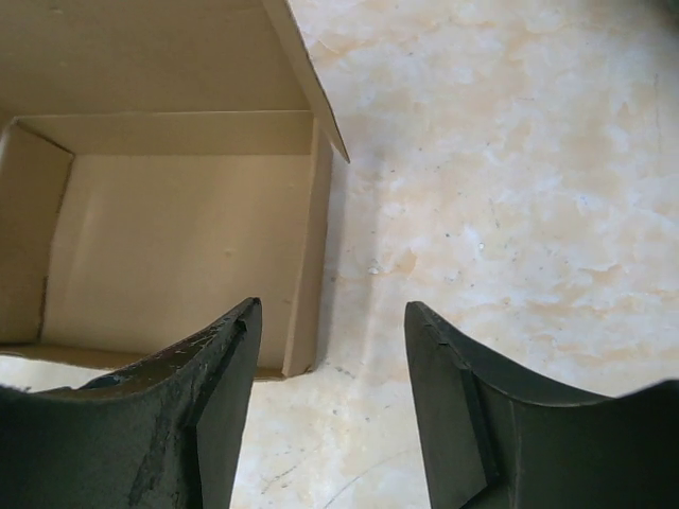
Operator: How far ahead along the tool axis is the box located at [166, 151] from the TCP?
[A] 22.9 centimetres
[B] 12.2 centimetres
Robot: A
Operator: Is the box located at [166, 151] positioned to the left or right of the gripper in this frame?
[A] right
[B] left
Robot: B
